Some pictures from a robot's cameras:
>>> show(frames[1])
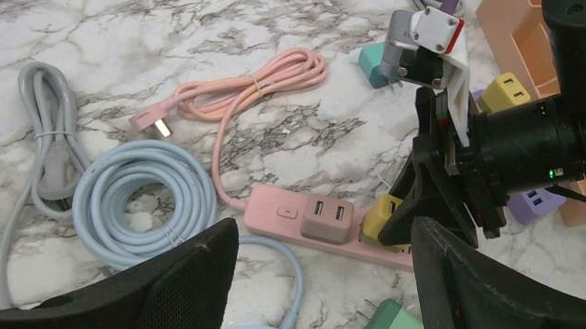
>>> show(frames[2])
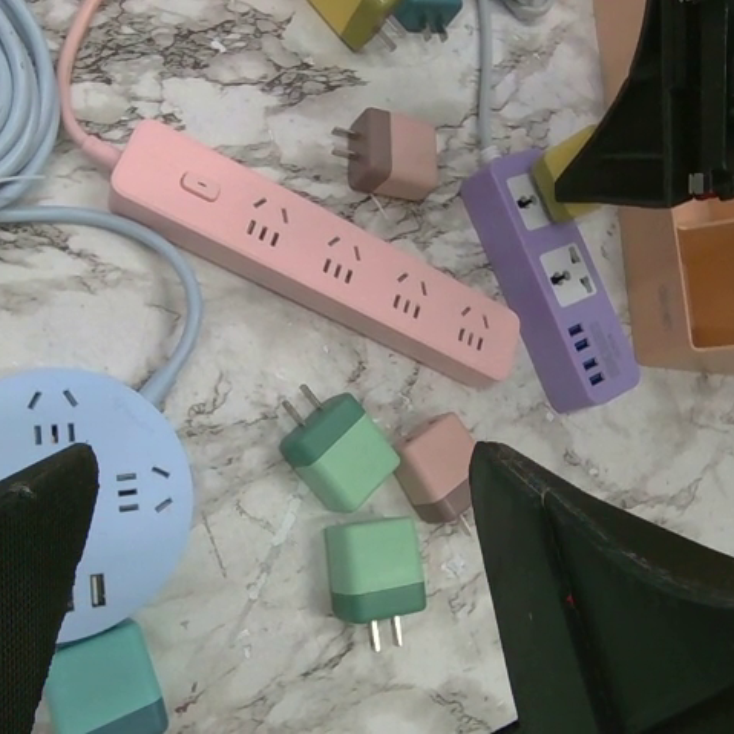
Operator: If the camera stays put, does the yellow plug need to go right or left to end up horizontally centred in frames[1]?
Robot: left
